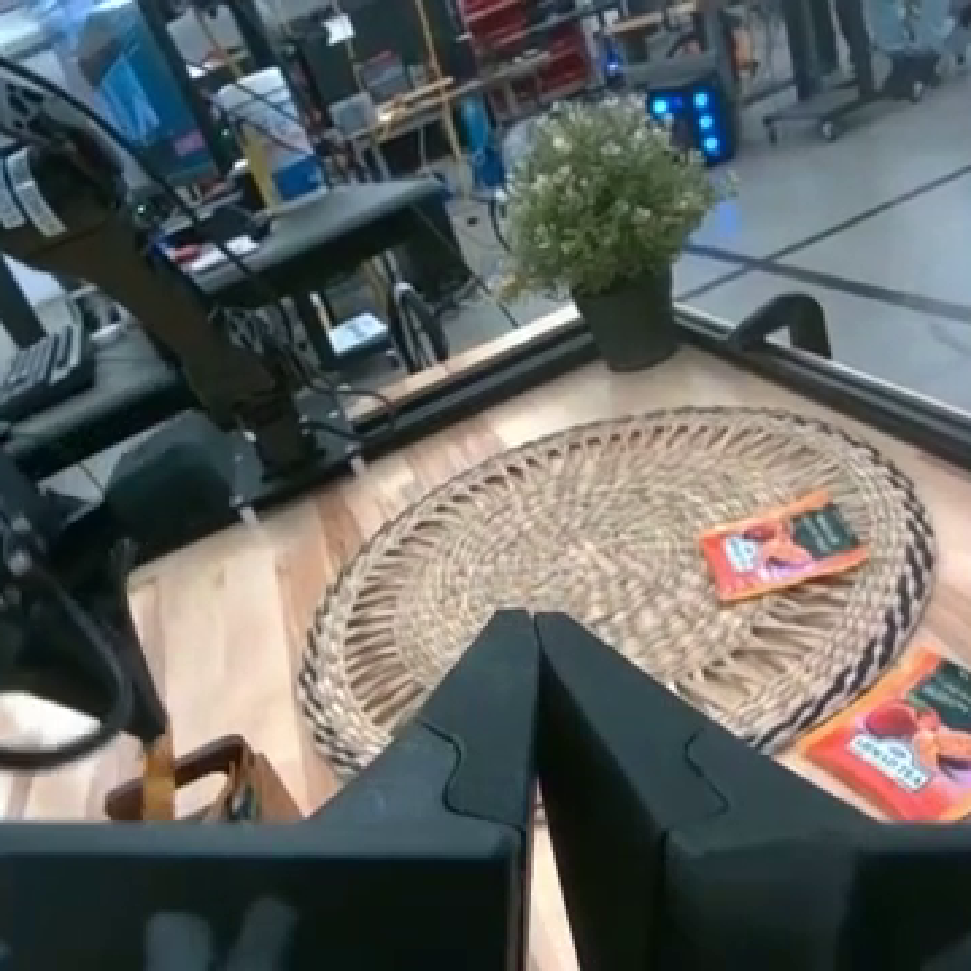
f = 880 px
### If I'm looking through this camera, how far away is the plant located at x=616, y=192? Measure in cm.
66.1

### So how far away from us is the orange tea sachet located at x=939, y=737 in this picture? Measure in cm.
34.8

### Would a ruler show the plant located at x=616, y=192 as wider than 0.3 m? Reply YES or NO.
NO

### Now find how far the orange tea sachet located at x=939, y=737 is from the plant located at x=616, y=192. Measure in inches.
18.0

